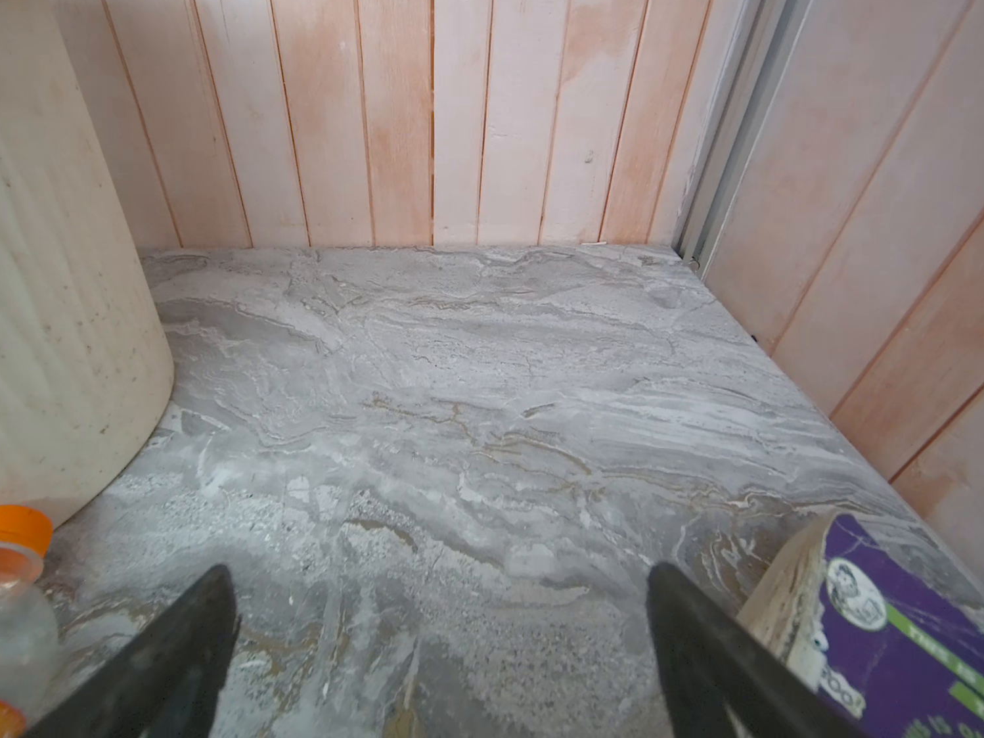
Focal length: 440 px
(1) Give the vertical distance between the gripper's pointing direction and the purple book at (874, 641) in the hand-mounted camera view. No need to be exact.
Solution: 75 mm down
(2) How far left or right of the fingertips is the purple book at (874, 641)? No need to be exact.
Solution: 158 mm right
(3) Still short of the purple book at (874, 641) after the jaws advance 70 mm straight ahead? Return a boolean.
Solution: False
